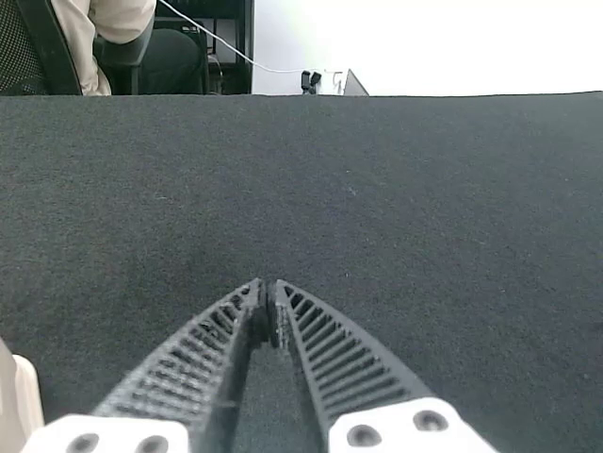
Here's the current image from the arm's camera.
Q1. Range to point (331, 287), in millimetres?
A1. 248 mm.

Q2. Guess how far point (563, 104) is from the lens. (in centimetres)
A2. The camera is 43.6 cm from point (563, 104).

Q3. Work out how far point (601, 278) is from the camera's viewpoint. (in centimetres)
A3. That's 27.2 cm.

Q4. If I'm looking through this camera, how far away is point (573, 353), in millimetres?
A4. Roughly 231 mm.

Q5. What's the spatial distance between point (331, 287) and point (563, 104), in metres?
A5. roughly 0.352 m

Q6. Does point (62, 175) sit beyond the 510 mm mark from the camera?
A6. no

